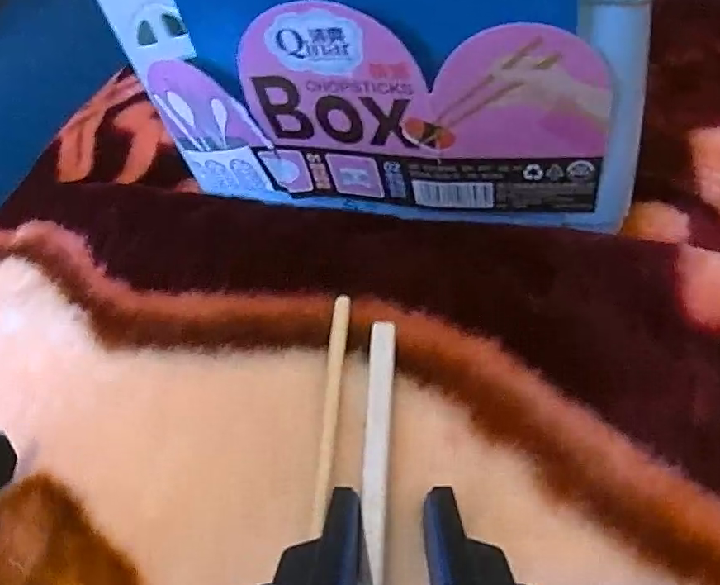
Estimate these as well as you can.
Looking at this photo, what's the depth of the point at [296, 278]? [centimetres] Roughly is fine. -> Roughly 17cm
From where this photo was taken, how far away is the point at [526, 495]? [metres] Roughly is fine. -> Roughly 0.11m
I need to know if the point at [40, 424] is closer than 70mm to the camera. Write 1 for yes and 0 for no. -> 0
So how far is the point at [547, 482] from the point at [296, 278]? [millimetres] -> Roughly 105mm
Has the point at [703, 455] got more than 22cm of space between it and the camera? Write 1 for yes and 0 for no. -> 0
